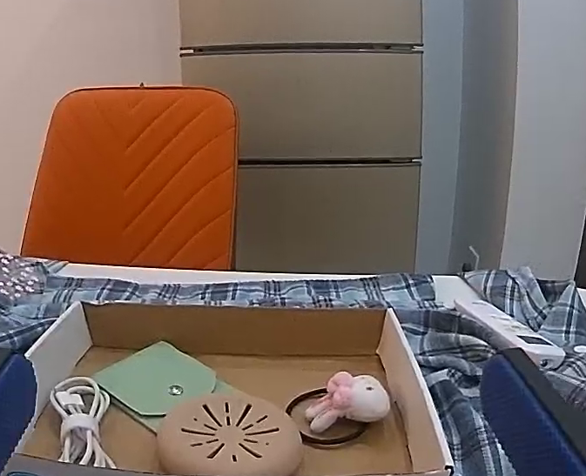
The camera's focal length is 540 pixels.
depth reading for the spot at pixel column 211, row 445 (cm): 27.6
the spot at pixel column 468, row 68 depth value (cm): 151.9
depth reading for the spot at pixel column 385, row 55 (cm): 107.1
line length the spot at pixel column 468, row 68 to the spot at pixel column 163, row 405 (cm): 148.1
